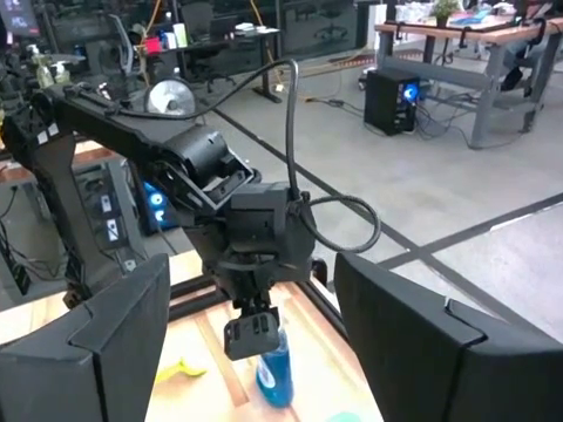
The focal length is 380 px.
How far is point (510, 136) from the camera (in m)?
3.13
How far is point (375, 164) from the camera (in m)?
3.02
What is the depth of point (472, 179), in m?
2.66
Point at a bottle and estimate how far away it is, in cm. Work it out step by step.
Location: (272, 369)
Edge pixels: (257, 369), (290, 366)
Apparent size = sqrt((290 - 257)^2 + (369 - 366)^2) = 33 px
True size ≈ 4.7 cm
Depth = focal length * true size / apparent size = 380 * 4.7 / 33 = 54.1 cm
